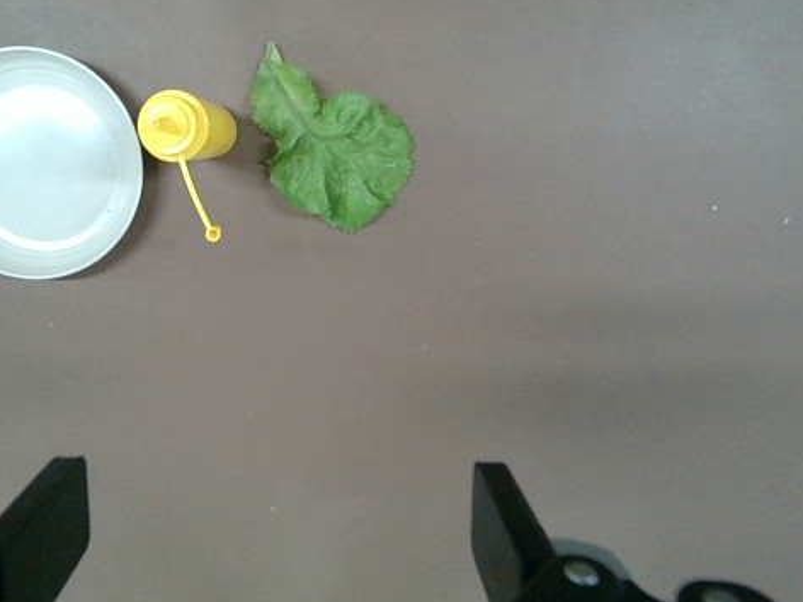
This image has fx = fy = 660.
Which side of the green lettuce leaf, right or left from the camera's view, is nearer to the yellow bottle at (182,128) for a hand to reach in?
left
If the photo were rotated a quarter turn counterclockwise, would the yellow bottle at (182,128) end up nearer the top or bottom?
bottom
